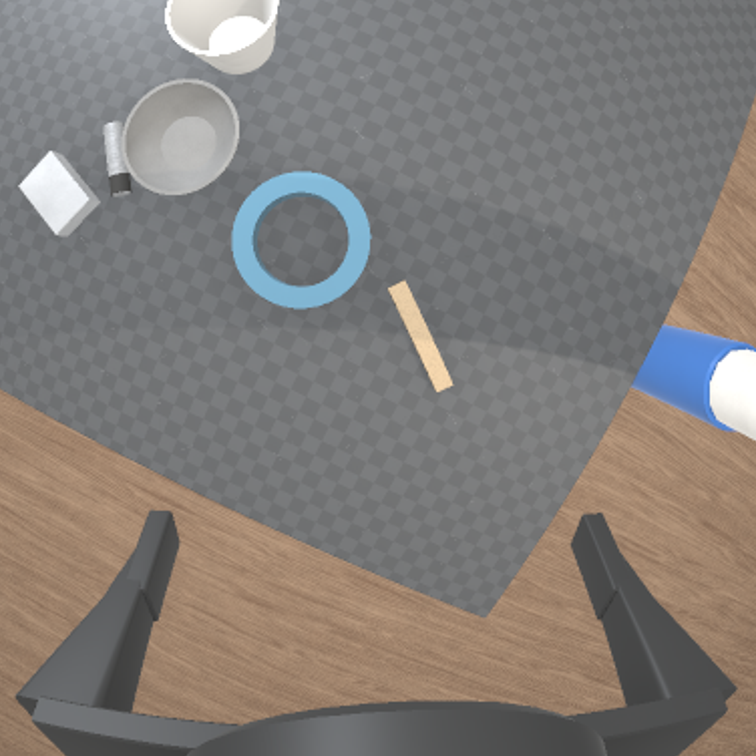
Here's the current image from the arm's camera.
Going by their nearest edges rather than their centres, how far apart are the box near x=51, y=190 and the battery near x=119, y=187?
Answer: about 0.6 inches
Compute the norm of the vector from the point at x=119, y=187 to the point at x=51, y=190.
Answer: about 2.6 inches
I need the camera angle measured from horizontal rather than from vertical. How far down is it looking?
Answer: about 79 degrees
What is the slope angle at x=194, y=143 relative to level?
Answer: about 0 degrees
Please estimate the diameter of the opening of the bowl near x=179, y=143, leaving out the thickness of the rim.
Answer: about 3.6 inches
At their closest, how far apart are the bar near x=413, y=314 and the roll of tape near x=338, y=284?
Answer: about 1.0 inches
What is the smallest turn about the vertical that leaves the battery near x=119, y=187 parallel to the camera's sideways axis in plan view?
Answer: about 83 degrees
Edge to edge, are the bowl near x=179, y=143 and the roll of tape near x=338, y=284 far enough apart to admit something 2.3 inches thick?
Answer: no
